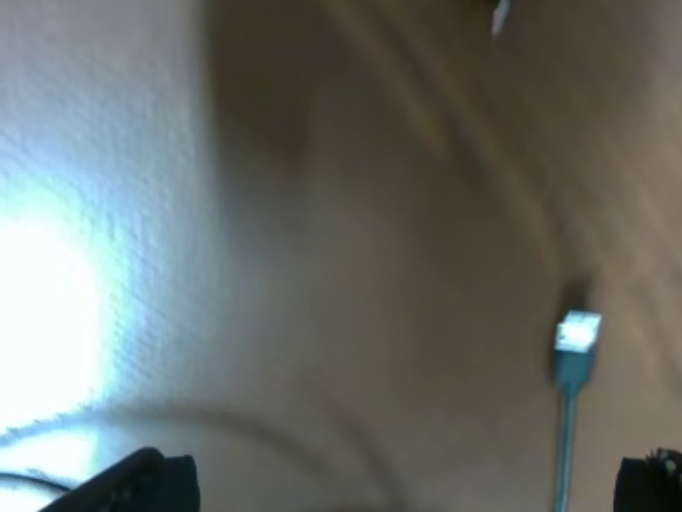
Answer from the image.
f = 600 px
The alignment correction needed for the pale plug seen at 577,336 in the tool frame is 6.2 cm to the right and 4.7 cm down.
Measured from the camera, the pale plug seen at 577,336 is 22.2 cm away.
